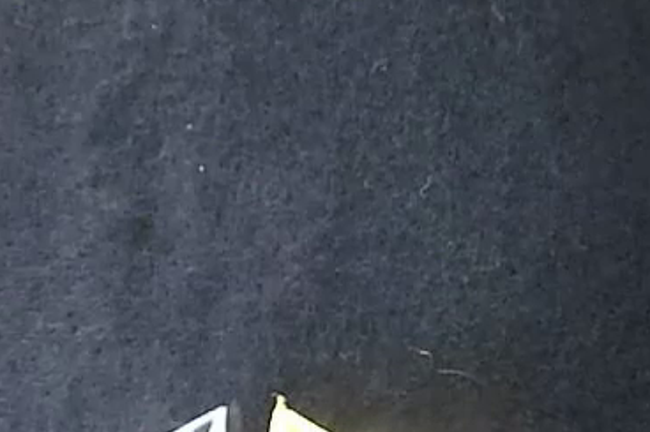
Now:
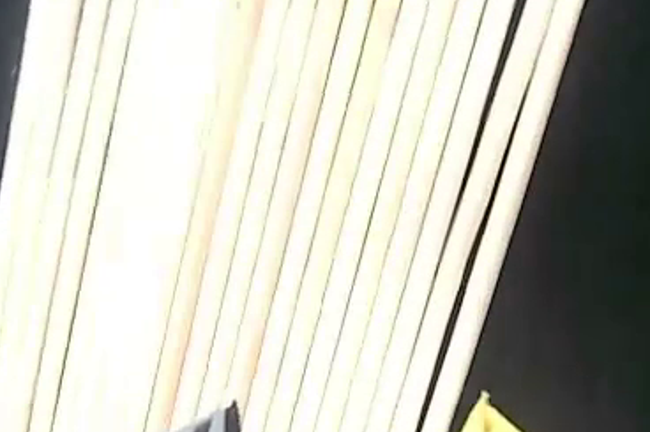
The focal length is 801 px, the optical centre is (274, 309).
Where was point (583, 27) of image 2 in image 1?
out of view
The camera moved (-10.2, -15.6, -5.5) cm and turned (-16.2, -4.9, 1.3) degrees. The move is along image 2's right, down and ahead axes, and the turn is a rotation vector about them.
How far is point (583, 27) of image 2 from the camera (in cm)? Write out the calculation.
Match in image 1: out of view, so can't triangulate
Depth by eye ≈ 16.3 cm
